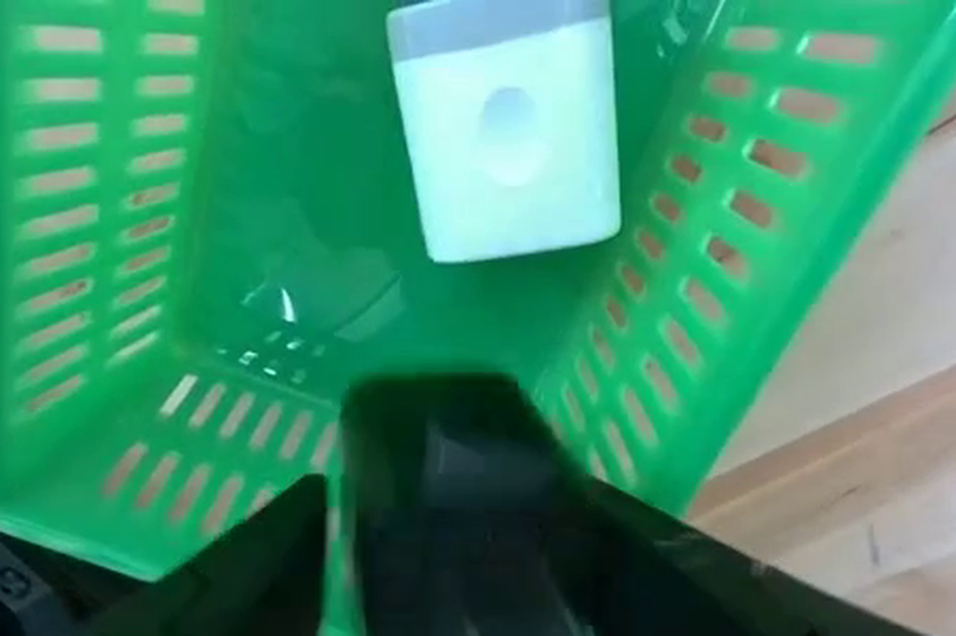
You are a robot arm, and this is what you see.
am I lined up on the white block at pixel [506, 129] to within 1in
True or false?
false
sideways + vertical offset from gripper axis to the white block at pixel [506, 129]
0.3in to the right / 2.2in up
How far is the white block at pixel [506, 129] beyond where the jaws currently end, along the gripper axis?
0.5in
